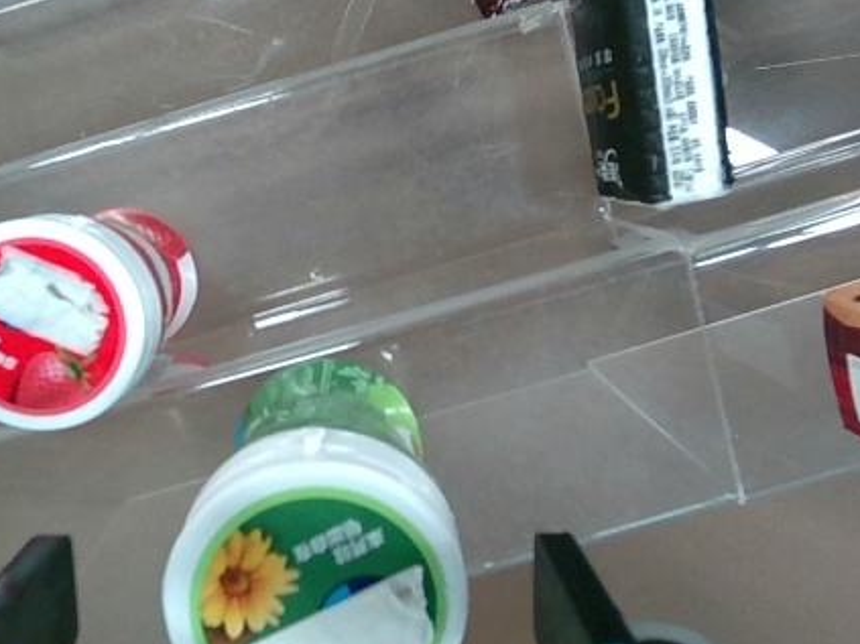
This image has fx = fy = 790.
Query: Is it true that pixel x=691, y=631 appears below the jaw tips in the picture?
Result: yes
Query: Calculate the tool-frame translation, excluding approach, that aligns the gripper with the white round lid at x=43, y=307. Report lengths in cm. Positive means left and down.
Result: (6.8, -4.0)
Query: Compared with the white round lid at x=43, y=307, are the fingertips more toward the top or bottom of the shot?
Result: bottom
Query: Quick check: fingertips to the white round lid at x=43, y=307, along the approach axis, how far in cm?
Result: 4.2
